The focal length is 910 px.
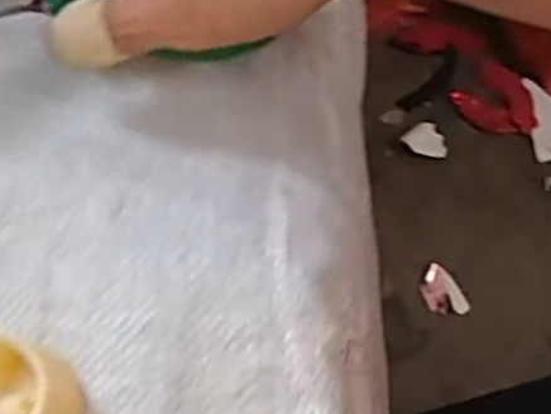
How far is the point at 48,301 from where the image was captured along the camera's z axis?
0.319m

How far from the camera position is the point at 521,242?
42.57 inches

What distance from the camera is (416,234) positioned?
1.078m

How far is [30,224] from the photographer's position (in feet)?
1.089

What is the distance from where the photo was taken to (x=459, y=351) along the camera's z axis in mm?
1030

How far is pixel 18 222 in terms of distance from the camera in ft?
1.091

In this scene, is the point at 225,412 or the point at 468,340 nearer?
the point at 225,412

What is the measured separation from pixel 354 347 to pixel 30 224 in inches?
4.84

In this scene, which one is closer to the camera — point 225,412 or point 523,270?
point 225,412

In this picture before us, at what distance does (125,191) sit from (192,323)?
0.057 metres

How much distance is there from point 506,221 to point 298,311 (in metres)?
0.830

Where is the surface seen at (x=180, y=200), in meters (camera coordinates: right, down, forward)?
(-0.034, -0.002, 0.329)

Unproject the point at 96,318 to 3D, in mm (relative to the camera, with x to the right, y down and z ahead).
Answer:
(-60, 38, 313)

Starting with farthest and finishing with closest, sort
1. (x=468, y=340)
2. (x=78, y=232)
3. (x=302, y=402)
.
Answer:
(x=468, y=340)
(x=78, y=232)
(x=302, y=402)

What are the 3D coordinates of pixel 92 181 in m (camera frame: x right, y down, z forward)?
(-0.065, -0.009, 0.337)

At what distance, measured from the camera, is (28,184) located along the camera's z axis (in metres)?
0.339

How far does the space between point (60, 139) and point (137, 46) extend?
57mm

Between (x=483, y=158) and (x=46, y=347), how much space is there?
89.0cm

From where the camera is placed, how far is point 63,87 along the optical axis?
0.351 metres

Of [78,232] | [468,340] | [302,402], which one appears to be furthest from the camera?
[468,340]

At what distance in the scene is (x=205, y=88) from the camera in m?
0.345

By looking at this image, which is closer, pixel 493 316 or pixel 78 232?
pixel 78 232

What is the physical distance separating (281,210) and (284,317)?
0.041m
